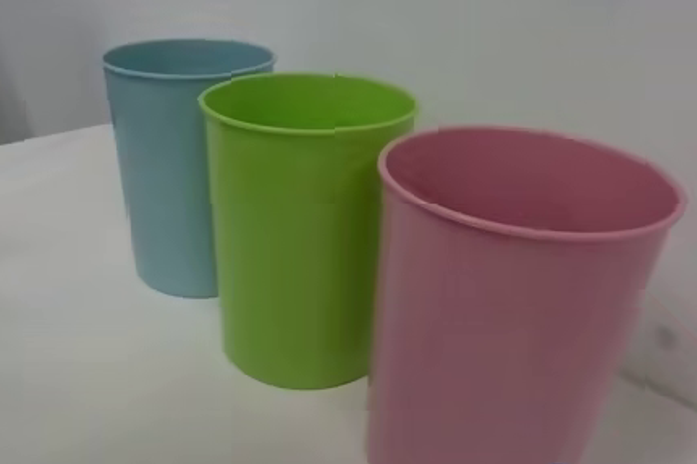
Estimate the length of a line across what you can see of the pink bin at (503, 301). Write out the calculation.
Actual size ≈ 14.1 cm
Opposite edges: (375, 325), (626, 336)
Size in pixels = √((626 - 375)² + (336 - 325)²) = 251 px
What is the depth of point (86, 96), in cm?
119.3
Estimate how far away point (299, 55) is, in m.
0.732
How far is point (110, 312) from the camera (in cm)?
62.3
